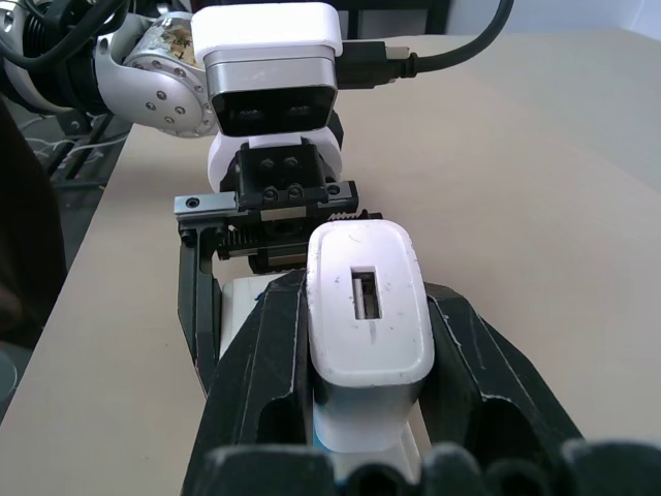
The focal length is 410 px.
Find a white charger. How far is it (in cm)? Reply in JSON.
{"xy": [370, 324], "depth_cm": 7.3}
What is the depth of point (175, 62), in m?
0.213
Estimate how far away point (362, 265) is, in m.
0.080
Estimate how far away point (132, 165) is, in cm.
31.6
